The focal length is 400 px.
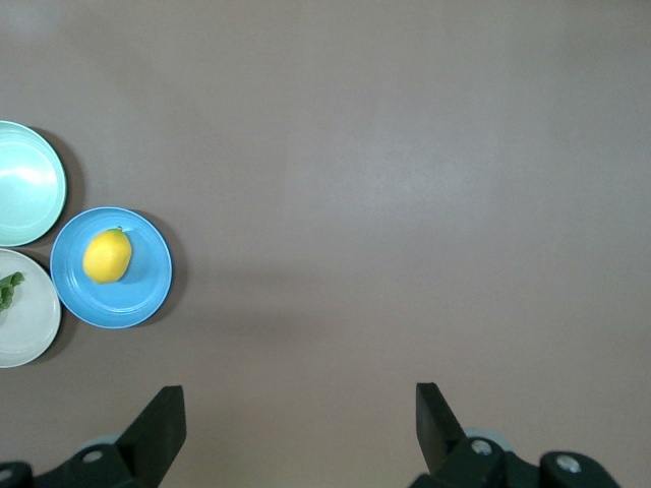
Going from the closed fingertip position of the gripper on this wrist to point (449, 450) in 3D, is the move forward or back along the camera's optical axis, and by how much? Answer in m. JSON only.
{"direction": "back", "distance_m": 0.051}

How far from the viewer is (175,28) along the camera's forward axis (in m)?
0.617

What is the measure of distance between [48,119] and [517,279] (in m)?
0.807

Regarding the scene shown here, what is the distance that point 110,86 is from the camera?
2.057 ft

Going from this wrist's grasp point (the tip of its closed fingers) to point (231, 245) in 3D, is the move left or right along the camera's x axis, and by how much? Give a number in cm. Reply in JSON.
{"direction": "left", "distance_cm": 14.7}

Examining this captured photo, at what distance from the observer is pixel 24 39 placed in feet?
2.044

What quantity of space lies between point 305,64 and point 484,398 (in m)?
0.621

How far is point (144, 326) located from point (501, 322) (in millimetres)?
597

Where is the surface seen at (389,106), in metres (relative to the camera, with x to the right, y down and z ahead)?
(0.096, -0.220, 0.620)

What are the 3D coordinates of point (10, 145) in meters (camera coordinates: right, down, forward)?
(-0.512, -0.161, 0.629)

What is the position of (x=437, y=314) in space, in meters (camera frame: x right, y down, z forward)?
(0.181, 0.114, 0.648)

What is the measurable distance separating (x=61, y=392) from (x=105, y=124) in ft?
1.525

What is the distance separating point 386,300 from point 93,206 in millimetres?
507

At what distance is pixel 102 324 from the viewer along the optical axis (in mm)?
642

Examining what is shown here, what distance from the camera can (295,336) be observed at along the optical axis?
0.657 m

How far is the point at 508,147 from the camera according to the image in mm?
622

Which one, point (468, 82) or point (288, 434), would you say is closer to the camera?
point (468, 82)

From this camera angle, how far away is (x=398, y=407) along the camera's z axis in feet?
2.177

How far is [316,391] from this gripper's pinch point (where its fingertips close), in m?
0.535

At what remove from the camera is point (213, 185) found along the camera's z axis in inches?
25.12

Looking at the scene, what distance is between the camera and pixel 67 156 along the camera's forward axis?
2.095 feet

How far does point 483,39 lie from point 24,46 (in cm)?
72.6

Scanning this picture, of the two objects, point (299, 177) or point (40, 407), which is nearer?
point (299, 177)

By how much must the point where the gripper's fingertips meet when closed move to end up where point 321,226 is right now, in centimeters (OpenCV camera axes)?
(0.1, -9.1, 47.6)

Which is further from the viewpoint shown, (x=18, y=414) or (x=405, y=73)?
(x=18, y=414)
